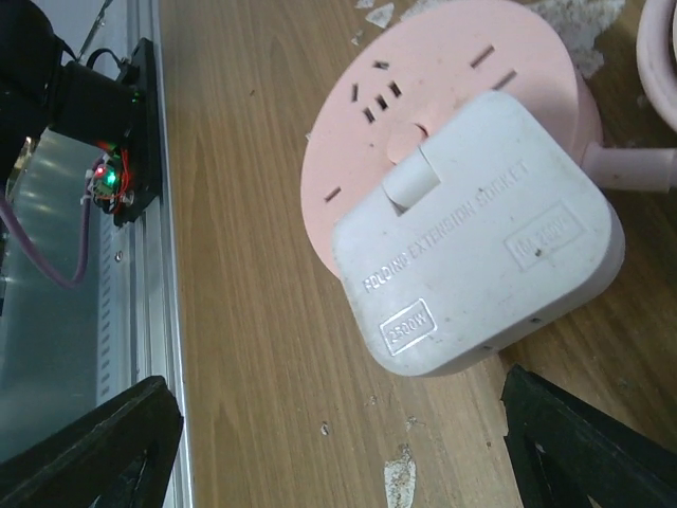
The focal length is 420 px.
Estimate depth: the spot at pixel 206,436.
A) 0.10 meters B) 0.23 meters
B)

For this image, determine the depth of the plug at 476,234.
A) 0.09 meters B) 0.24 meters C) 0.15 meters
A)

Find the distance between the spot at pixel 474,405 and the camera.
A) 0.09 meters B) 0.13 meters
B)

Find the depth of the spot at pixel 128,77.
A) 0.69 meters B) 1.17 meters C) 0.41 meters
C)

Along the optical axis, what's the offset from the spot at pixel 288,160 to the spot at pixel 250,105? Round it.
0.04 meters.

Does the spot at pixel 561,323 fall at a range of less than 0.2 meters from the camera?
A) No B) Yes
B)

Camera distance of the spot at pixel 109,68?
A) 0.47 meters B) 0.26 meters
A)

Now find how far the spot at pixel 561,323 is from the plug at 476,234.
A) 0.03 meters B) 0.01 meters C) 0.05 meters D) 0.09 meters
C)

